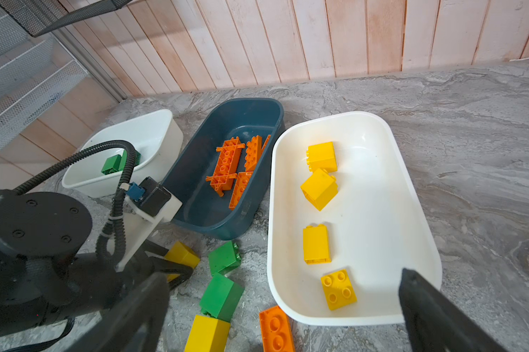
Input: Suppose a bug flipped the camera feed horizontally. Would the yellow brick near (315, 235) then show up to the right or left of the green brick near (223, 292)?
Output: left
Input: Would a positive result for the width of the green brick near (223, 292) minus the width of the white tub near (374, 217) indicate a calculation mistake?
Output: yes
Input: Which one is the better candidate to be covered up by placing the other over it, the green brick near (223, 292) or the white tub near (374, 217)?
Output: the green brick
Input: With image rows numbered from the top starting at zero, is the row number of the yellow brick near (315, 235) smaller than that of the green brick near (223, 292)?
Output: yes
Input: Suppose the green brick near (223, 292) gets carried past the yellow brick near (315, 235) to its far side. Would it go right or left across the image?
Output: right
